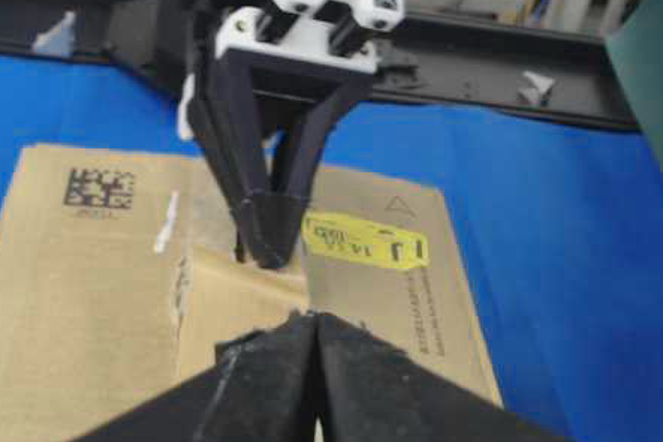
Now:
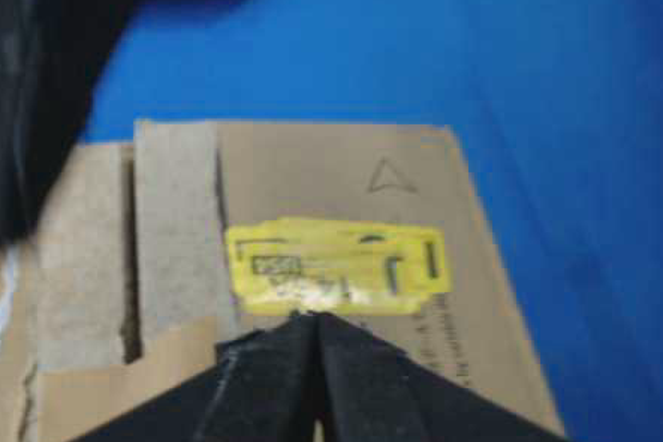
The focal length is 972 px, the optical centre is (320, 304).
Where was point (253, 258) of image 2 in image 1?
[316, 227]
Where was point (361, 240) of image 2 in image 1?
[379, 231]
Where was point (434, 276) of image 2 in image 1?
[420, 257]
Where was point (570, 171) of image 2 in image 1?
[518, 262]
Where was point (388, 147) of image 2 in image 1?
[400, 191]
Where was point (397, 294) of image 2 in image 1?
[397, 261]
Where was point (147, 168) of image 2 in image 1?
hidden
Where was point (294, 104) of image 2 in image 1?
hidden
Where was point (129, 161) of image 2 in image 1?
hidden
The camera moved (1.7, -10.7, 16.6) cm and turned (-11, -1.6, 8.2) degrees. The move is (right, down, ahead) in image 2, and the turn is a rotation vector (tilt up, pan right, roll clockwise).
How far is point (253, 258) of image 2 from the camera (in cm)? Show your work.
Same point in image 1: (316, 227)
Lens distortion: small
Without the rotation = (316, 227) rotated by (11, 1.6, -8.2) degrees = (318, 34)
Parallax in y = 34 − 258 = -224 px
Pixels from centre = 34 − 304 = -270 px
Depth = (focal length × move down − pixels from centre × move ahead) / parallax = (972 × (-10.7) − (-270) × 16.6) / (-224) = (-10400.4 − (-4482)) / (-224) = -5918.4 / (-224) = 26.4 cm
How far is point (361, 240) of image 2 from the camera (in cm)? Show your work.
Same point in image 1: (379, 231)
Lens distortion: small
Without the rotation = (379, 231) rotated by (11, 1.6, -8.2) degrees = (384, 28)
Parallax in y = 28 − 240 = -212 px
Pixels from centre = 28 − 304 = -276 px
Depth = (focal length × move down − pixels from centre × move ahead) / parallax = (972 × (-10.7) − (-276) × 16.6) / (-212) = (-10400.4 − (-4581.6)) / (-212) = -5818.8 / (-212) = 27.4 cm
